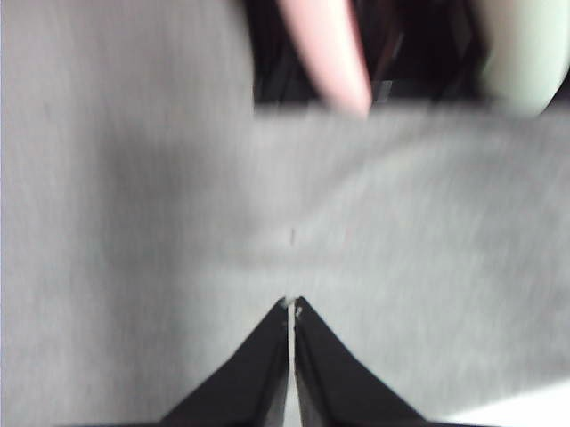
The green plate @ (525, 53) is positioned to the gripper's right.
The arm's lateral step to align the jaws with the pink plate @ (325, 49) is 0.7 inches to the right.
Along where the gripper points, the separation between its tips and the pink plate @ (325, 49) is 4.9 inches.
Projected onto the approach axis, the distance from the fingertips to the green plate @ (525, 53) comes to 6.3 inches.
In the tool frame, the up-or-down offset from the tool line to the pink plate @ (325, 49) is 3.1 inches up.
